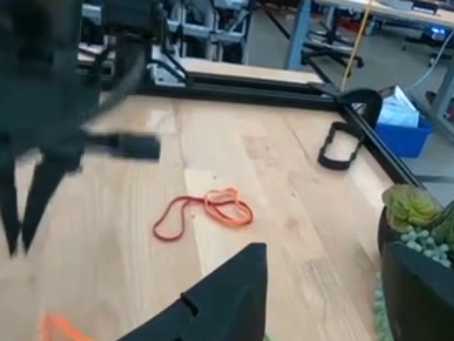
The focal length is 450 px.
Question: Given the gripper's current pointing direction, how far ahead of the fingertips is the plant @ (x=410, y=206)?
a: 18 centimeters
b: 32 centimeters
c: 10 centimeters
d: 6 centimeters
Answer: b

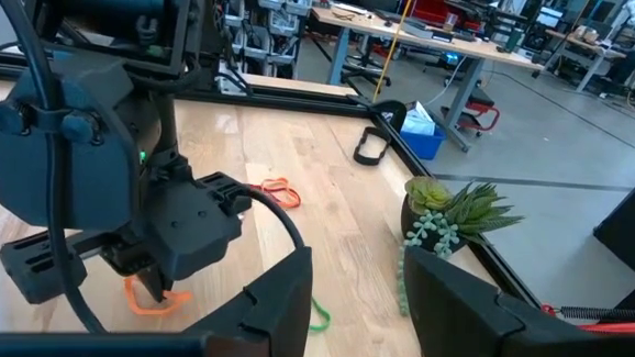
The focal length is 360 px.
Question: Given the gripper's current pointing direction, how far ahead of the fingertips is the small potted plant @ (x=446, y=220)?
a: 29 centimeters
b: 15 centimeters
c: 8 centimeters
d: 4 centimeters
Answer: a

